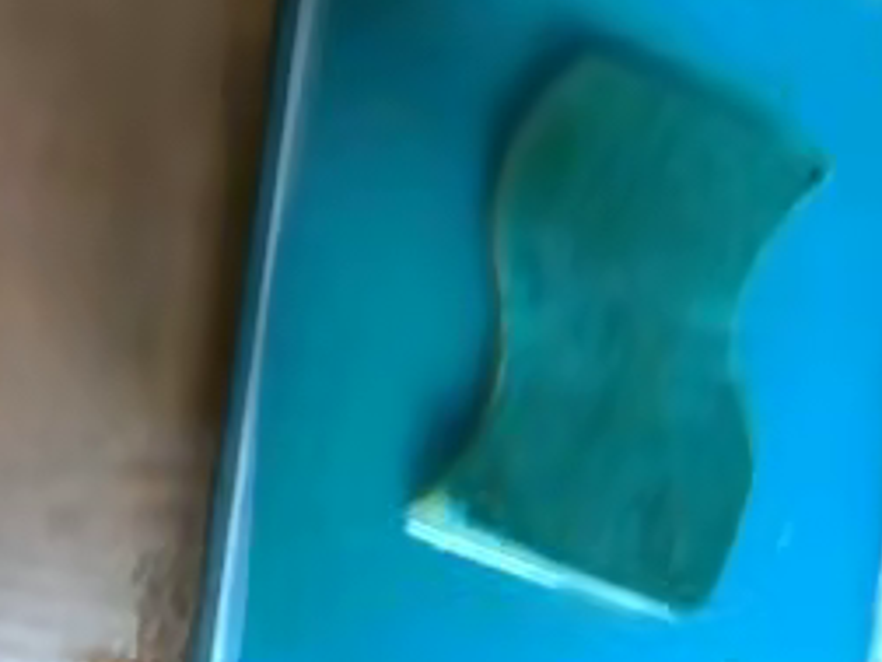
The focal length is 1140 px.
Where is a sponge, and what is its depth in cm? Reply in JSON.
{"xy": [617, 334], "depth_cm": 26.0}
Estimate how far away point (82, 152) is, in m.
0.272
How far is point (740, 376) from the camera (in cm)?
26.7
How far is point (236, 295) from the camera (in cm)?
27.6
